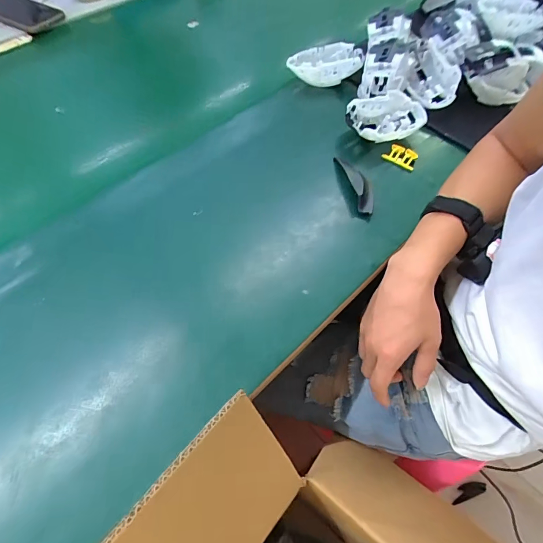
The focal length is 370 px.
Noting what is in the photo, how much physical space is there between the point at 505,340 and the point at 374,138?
0.297m

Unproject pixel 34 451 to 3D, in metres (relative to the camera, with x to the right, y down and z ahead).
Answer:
(-0.464, 0.352, 0.718)

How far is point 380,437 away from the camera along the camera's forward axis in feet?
1.616

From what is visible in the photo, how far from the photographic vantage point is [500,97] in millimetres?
558

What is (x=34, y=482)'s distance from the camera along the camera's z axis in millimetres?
700

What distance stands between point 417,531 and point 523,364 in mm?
221

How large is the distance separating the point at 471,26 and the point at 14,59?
2.452 feet

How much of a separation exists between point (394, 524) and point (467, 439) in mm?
133

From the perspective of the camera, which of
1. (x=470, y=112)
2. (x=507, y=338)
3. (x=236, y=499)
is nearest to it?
(x=507, y=338)

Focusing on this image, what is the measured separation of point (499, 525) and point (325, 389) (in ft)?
2.502

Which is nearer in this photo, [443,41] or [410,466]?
[410,466]

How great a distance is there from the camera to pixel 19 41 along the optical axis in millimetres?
597

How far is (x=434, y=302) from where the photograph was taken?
372mm

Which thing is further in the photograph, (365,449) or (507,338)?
(365,449)

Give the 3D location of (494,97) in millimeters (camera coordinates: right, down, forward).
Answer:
(338, -264, 557)

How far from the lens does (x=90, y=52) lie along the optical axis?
2.207 ft

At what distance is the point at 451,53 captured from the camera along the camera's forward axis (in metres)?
0.581

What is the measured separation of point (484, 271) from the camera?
0.393 meters

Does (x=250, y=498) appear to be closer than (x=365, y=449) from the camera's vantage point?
Yes

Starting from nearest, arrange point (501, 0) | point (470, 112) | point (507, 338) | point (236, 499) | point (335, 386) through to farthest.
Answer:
point (507, 338), point (236, 499), point (335, 386), point (470, 112), point (501, 0)

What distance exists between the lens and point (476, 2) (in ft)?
2.130

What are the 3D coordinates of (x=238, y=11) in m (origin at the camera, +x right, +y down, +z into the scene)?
(-0.073, -0.574, 0.809)

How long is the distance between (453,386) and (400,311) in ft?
0.460
